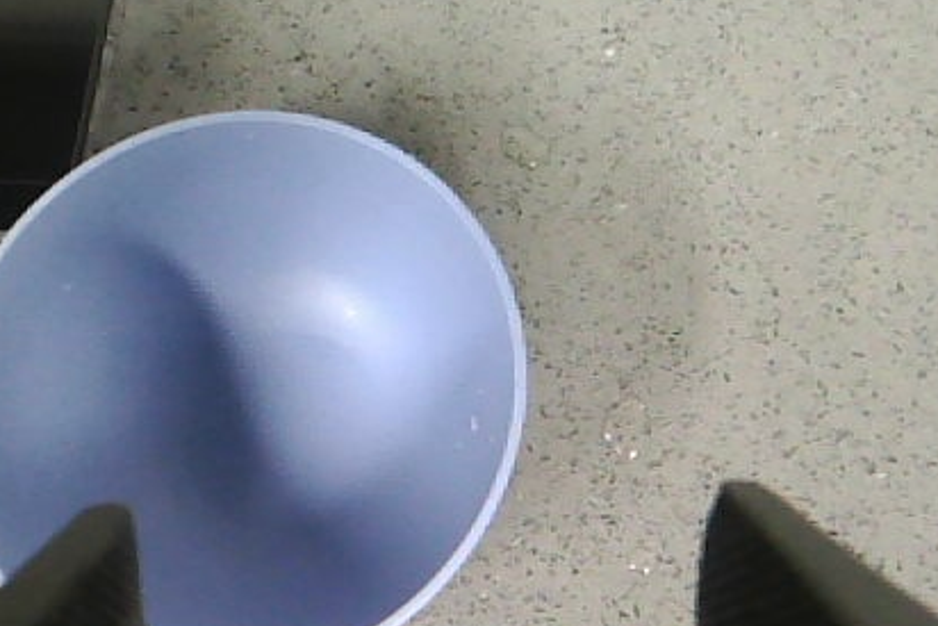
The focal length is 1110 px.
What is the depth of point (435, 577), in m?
0.255
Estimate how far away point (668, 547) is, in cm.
32.5
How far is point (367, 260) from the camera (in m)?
0.339
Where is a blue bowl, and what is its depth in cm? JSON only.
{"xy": [247, 331], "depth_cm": 34.9}
